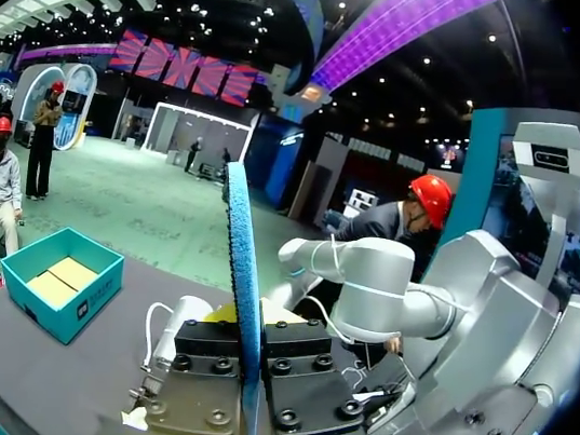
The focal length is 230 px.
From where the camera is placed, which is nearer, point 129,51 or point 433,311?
point 433,311

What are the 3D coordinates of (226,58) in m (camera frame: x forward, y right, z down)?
(5.812, -1.877, -5.090)

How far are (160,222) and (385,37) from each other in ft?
18.121

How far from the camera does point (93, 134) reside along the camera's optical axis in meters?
4.974

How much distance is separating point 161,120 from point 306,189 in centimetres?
515.2

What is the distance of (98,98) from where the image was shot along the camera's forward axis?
4.559m

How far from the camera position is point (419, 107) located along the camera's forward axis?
533.6 cm

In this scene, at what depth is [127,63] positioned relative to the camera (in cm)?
450.8

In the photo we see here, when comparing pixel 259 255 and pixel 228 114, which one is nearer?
pixel 259 255

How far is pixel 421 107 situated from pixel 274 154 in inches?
187.51

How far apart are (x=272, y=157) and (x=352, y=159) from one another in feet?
7.829

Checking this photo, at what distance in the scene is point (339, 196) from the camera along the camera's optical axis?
6.421m

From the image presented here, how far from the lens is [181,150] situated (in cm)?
651.5

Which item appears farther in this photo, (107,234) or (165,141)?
(165,141)

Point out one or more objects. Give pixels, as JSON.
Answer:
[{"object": "insole", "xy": [242, 271]}]

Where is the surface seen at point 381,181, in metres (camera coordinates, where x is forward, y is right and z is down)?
(6.070, 2.617, -0.992)

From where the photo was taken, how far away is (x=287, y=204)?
21.727 ft

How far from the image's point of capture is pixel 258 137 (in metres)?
6.630
